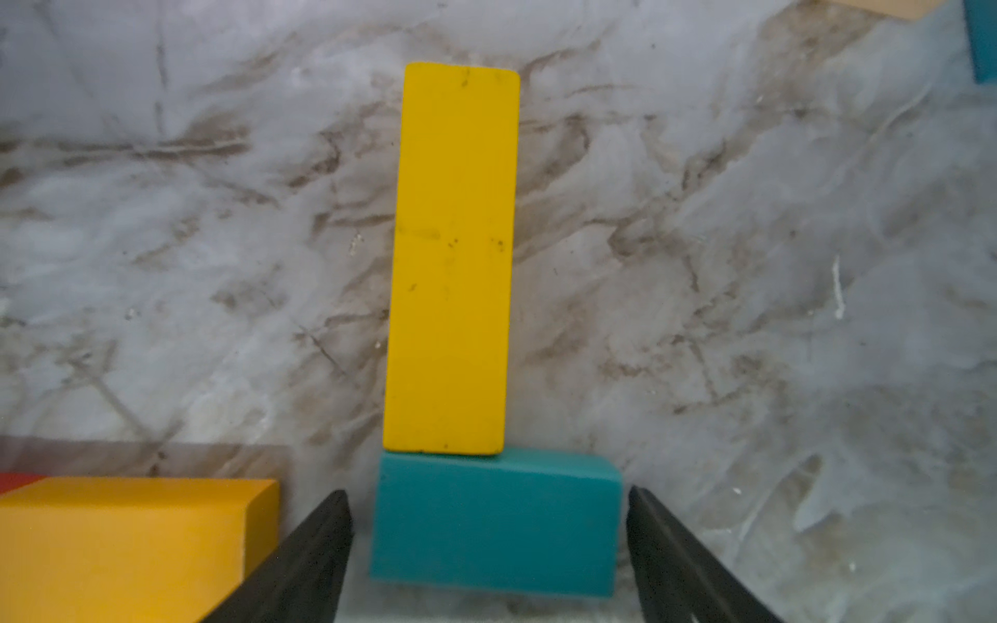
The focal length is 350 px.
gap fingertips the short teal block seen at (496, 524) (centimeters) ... 1.0
